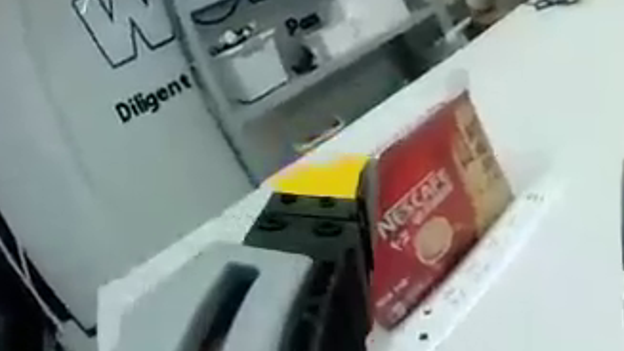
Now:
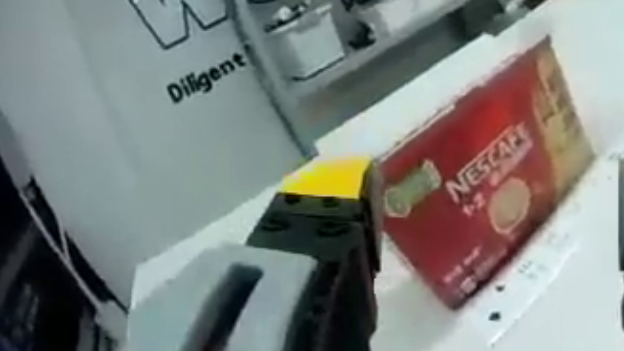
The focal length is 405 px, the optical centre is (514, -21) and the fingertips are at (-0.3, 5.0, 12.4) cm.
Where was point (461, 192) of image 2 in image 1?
[388, 230]
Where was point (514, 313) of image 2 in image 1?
[440, 334]
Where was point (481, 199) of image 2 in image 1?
[407, 235]
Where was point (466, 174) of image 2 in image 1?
[392, 214]
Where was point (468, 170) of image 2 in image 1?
[394, 211]
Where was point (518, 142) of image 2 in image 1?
[439, 185]
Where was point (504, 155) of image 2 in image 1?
[427, 197]
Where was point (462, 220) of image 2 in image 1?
[391, 253]
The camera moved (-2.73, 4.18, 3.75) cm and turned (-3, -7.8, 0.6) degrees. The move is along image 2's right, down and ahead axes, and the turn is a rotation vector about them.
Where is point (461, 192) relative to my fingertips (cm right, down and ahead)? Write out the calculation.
Match in image 1: (388, 230)
Lens distortion: too large to triangulate
Depth ≈ 29.8 cm
Right of the camera ≈ -4.4 cm
Down from the camera ≈ 17.6 cm
From the fingertips = (right, down, depth) − fingertips = (-4.4, 17.6, 29.8) − (-0.3, 5.0, 12.4) = (-4.1, 12.6, 17.4) cm
If I closed now, would that point be between the fingertips? no
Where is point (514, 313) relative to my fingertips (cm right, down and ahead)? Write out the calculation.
Match in image 1: (440, 334)
Lens distortion: too large to triangulate
Depth ≈ 24.9 cm
Right of the camera ≈ 0.0 cm
Down from the camera ≈ 27.7 cm
From the fingertips = (right, down, depth) − fingertips = (0.0, 27.7, 24.9) − (-0.3, 5.0, 12.4) = (0.3, 22.7, 12.5) cm
If I closed now, would that point be between the fingertips? no
